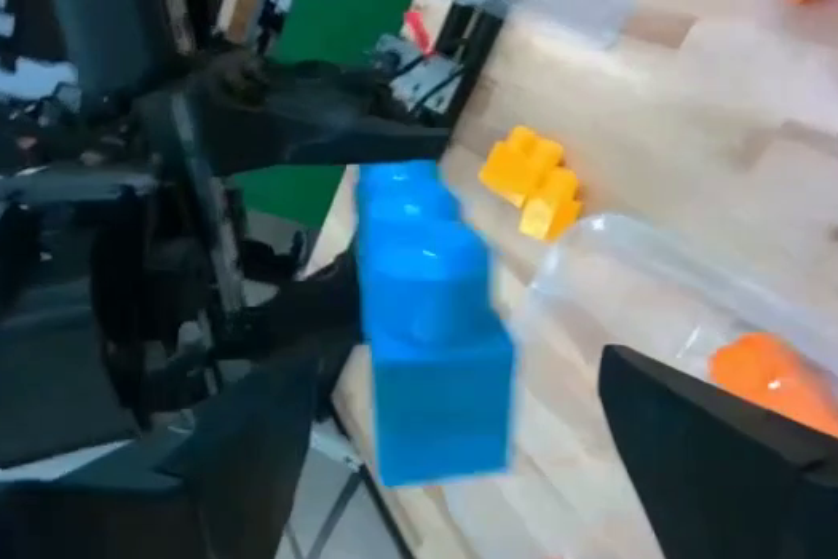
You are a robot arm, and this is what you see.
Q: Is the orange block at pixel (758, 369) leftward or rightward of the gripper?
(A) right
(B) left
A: A
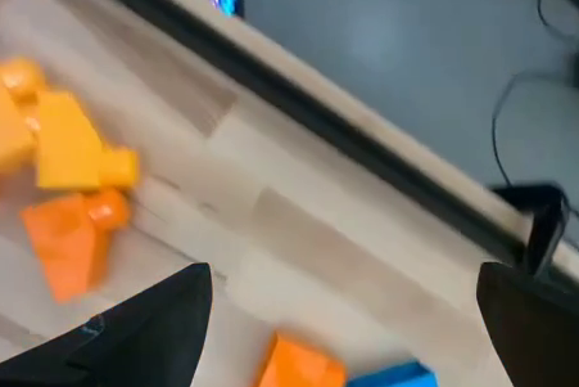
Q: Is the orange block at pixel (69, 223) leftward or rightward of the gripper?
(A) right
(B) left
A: B
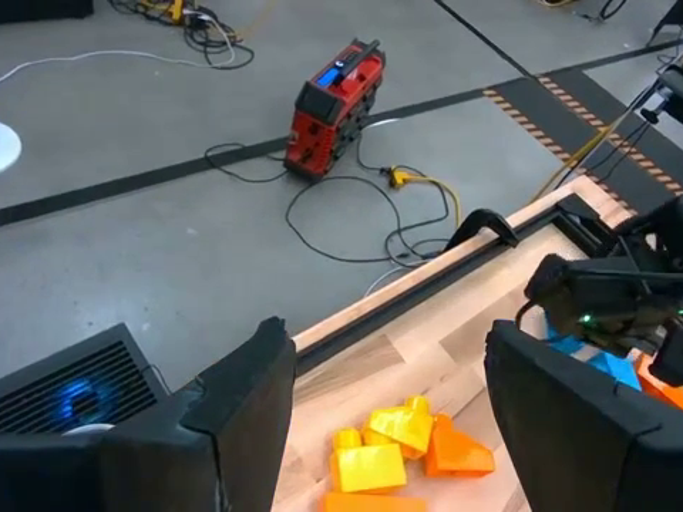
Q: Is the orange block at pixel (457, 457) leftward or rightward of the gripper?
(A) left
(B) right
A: B
